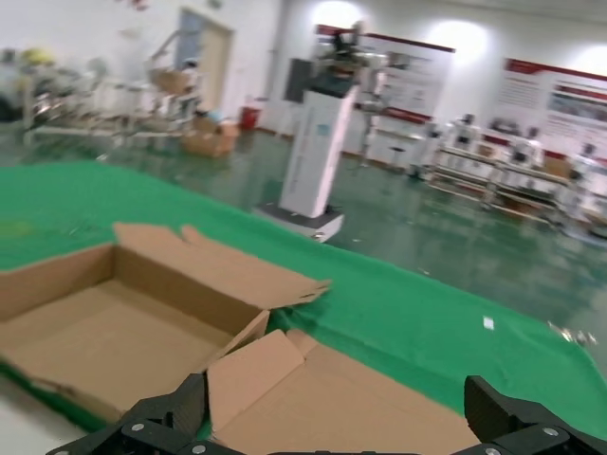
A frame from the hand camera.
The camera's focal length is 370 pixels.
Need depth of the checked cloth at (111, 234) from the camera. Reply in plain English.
There isn't a checked cloth in this view.

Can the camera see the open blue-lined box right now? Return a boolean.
false

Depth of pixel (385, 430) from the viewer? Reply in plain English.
0.37 metres or so.

